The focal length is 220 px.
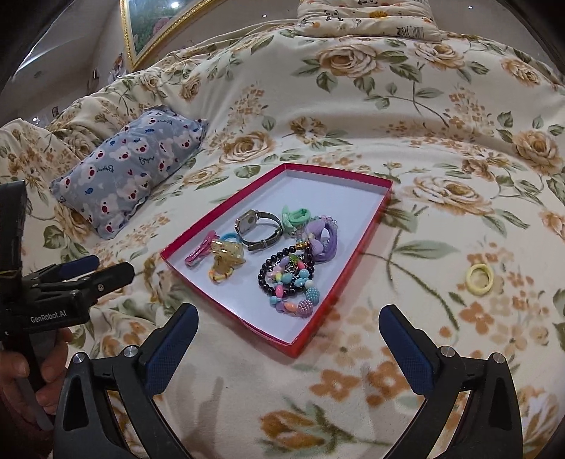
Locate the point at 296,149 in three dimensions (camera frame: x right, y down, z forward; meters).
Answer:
(0.025, -0.240, 0.532)

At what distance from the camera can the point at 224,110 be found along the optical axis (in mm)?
617

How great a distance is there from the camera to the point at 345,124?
492mm

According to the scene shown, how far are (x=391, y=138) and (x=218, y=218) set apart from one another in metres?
0.454

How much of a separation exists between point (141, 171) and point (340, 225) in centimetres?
61.4

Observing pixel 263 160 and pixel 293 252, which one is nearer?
pixel 293 252

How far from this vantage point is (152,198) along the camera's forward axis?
1.927 ft

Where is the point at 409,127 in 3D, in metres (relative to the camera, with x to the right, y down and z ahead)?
(0.305, -0.284, 0.425)

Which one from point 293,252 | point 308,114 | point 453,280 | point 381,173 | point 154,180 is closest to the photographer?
point 453,280

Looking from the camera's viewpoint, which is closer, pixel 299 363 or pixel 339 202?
pixel 299 363

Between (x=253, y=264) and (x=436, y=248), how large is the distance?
8.48 inches

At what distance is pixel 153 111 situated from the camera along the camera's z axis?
2.009 feet

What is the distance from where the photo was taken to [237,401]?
127 millimetres

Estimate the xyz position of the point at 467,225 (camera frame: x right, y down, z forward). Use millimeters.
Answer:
(239, -22, 214)

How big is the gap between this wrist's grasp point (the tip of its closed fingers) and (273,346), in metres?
0.056

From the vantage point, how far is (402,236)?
0.238 metres

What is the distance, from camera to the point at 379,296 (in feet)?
0.595

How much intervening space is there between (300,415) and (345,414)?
0.030 m

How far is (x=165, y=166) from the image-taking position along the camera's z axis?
62.3cm

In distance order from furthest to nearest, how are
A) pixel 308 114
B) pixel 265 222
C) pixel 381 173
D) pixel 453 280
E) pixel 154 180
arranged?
pixel 154 180
pixel 308 114
pixel 381 173
pixel 265 222
pixel 453 280

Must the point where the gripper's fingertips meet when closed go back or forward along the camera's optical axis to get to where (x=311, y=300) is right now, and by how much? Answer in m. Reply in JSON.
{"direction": "forward", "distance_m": 0.062}

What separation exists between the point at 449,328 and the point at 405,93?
537mm

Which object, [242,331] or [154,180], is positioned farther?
[154,180]

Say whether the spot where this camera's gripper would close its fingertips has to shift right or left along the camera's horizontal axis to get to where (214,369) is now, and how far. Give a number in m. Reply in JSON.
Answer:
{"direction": "left", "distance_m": 0.061}

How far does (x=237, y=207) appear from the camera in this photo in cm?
34.3

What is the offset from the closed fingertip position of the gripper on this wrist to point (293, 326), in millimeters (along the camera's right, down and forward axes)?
(5, 37, 51)

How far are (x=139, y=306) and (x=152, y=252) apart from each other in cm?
10.8
